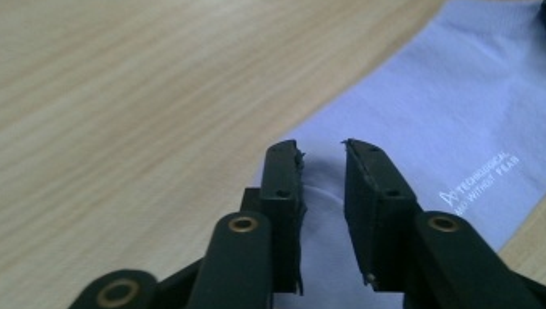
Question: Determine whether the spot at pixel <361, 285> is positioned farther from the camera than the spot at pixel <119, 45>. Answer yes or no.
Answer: no

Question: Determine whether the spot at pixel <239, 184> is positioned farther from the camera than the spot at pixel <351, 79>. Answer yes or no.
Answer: no

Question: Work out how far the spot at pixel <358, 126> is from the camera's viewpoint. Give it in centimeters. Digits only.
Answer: 14.1

